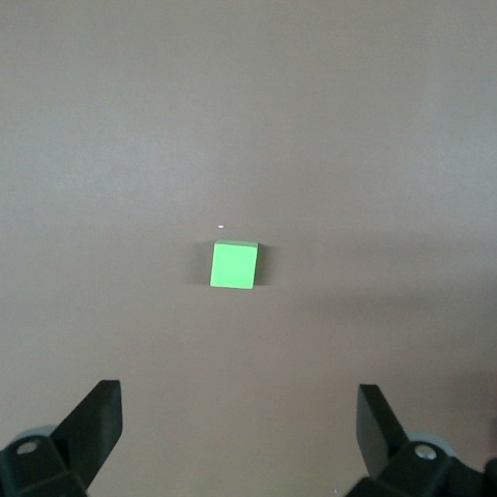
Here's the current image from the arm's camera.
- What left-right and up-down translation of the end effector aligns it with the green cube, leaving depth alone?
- Left: 3.5 centimetres / up: 0.4 centimetres
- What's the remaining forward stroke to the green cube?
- 40.0 centimetres
